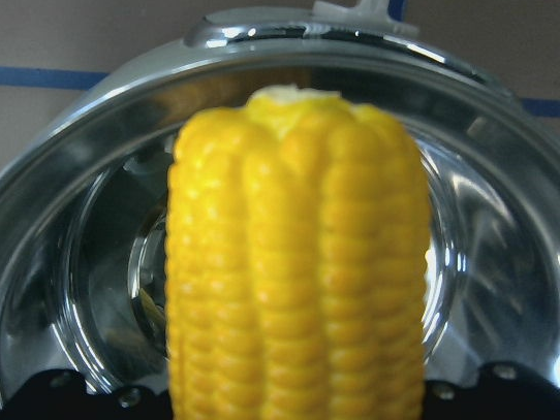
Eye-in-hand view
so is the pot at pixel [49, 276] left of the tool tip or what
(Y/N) Y
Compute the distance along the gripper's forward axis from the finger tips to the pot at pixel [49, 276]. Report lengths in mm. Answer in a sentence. Depth-wise, along the approach, the pot at pixel [49, 276] lies in front of the fingers by 39 mm.
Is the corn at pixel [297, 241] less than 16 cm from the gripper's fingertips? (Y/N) Y
